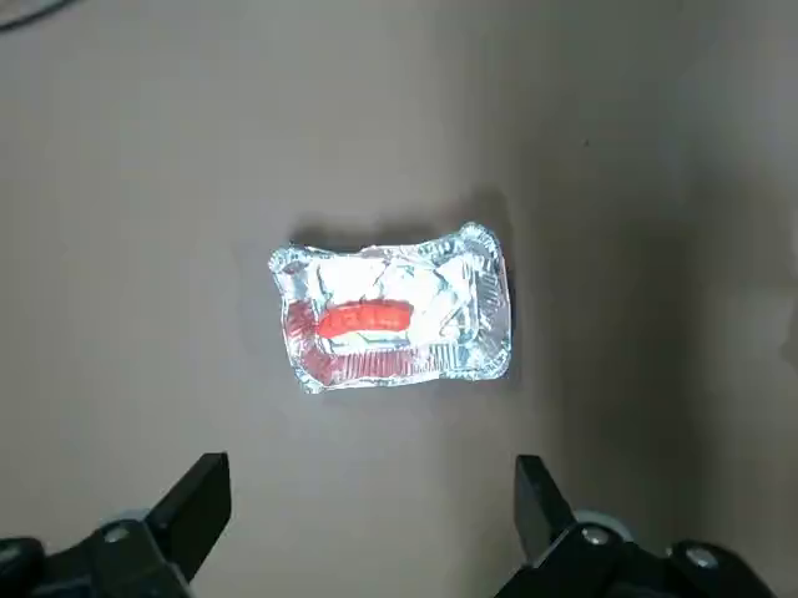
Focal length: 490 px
**Question:** Looking at the crinkled aluminum foil pan at (485, 275), how wide is it?
**Answer:** The estimated width of the crinkled aluminum foil pan at (485, 275) is 14.1 cm.

**Question:** Please, the length of the crinkled aluminum foil pan at (485, 275)?
**Answer:** In the real world, the longest dimension of the crinkled aluminum foil pan at (485, 275) is about 22.5 cm.

**Question:** Tell me the distance between the crinkled aluminum foil pan at (485, 275) and the red-orange sausage at (364, 319).
**Answer:** The red-orange sausage at (364, 319) lies at a distance from the crinkled aluminum foil pan at (485, 275) of about 13.3 cm.

**Question:** How far does the red-orange sausage at (364, 319) lie from the point of view of this shot?
**Answer:** The red-orange sausage at (364, 319) is at a depth of 51.0 cm.

